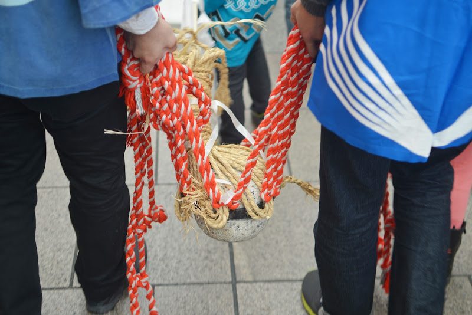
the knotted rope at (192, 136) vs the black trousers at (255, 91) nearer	The knotted rope
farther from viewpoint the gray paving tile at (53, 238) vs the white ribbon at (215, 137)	The gray paving tile
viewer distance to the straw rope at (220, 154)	225 centimeters
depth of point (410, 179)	210 centimeters
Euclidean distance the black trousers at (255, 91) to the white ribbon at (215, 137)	102 centimeters
